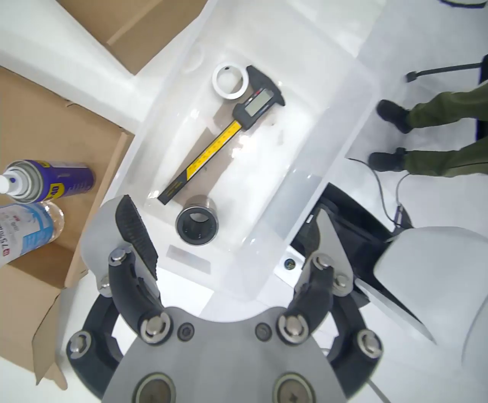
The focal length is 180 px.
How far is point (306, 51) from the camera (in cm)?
20.1
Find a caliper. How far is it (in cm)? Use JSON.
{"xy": [224, 137], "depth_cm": 26.0}
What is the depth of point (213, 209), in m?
0.23
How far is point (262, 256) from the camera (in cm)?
24.8
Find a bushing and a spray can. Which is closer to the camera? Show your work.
Bushing: pixel (198, 202), depth: about 22.9 cm
Spray can: pixel (61, 180), depth: about 19.2 cm
Compare the depths: 19.2 < 22.9
Closer: spray can
